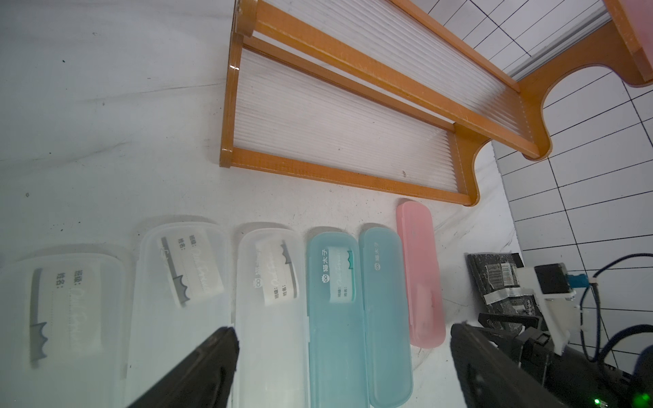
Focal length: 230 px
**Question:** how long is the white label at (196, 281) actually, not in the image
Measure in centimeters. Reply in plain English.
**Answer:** It's 7.1 cm long.

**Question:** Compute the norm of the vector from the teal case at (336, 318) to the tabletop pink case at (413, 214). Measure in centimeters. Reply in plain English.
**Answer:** Roughly 22.7 cm in a straight line.

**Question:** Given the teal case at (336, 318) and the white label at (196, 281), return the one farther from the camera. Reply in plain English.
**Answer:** The teal case, I'd say.

